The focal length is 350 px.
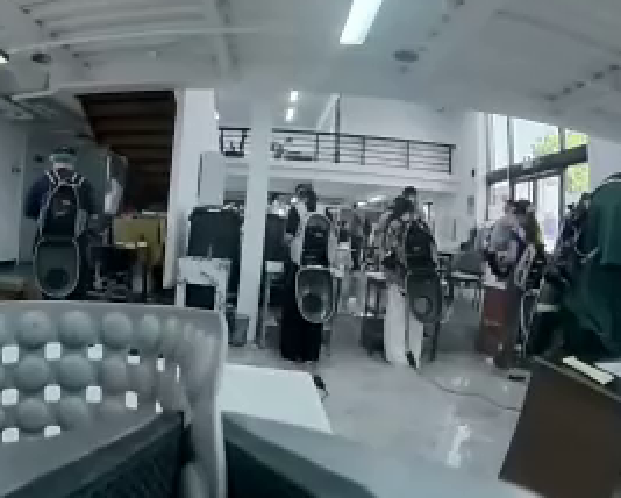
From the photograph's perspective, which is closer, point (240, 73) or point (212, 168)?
point (240, 73)

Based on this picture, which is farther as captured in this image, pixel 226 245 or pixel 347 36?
pixel 226 245

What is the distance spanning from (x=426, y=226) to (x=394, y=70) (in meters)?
1.699

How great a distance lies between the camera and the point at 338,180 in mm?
4305

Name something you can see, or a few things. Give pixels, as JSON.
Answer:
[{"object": "desk", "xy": [615, 445]}]

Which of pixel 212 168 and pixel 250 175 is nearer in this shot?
pixel 250 175

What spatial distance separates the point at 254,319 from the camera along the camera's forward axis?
3.548 m

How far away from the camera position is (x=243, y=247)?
360.4cm

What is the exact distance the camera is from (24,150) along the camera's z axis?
402.3cm

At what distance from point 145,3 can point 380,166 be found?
3122mm

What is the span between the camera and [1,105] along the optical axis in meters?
3.105

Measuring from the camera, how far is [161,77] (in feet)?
11.053

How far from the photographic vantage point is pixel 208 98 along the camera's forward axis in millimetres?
4299

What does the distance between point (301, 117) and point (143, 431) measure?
447.2 centimetres

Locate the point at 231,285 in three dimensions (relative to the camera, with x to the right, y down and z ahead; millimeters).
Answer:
(-801, 381, 3576)

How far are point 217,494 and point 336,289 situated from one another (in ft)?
10.137

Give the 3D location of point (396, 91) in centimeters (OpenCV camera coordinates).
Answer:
(97.4, -163.2, 368.8)

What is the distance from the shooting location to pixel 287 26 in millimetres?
2878
